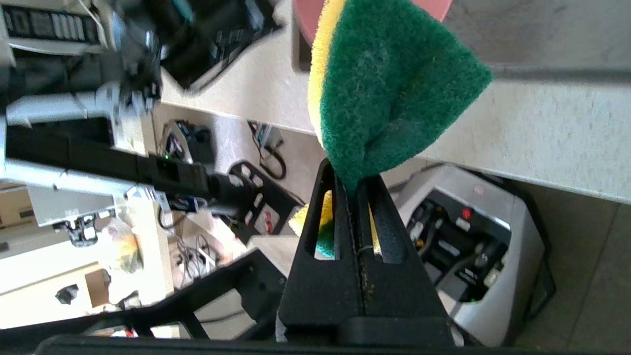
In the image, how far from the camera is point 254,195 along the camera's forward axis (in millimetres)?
701

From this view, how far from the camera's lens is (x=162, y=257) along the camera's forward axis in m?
1.304

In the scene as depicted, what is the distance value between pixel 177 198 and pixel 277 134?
133.3 centimetres

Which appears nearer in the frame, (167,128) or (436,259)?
(436,259)

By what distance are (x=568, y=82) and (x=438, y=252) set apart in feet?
2.777

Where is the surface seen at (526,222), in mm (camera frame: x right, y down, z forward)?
(587, 117, 879)

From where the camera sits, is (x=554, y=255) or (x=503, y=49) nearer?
(x=503, y=49)

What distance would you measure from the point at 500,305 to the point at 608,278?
0.340 metres

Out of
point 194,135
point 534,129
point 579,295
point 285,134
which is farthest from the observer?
point 194,135

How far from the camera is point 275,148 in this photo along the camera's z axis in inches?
75.37

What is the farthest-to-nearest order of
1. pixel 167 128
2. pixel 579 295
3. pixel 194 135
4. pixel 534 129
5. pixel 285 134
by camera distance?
1. pixel 167 128
2. pixel 194 135
3. pixel 285 134
4. pixel 579 295
5. pixel 534 129

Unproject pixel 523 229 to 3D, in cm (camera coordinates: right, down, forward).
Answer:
(58.2, 13.9, 88.6)

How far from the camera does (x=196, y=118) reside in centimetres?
249.8

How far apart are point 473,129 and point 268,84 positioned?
382 millimetres

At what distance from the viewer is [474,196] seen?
0.965 meters

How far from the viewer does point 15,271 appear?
2.536m

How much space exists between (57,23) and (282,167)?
117.0 centimetres

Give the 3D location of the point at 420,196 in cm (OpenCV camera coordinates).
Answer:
(35.8, 5.7, 109.4)

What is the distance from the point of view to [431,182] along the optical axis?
1056 mm

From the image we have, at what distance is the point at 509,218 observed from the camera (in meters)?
0.907

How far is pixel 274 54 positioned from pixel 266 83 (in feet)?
0.184

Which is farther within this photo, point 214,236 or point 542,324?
point 214,236

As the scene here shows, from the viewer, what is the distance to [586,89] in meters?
0.299
